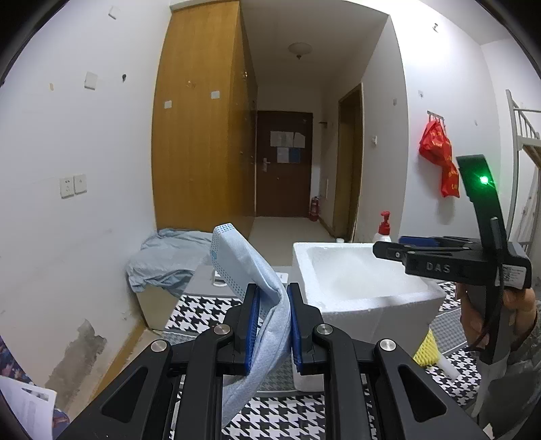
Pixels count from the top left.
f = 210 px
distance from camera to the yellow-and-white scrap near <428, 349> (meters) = 0.24
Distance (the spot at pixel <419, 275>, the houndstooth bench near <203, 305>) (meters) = 0.41
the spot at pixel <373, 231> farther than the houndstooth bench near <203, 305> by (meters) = 1.36
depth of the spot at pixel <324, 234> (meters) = 3.16
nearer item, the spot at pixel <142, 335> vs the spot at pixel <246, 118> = spot at pixel <142, 335>
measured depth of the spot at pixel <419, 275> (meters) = 0.14
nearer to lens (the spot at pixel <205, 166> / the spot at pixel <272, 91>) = spot at pixel <205, 166>
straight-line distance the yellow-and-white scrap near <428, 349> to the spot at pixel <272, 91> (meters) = 4.18
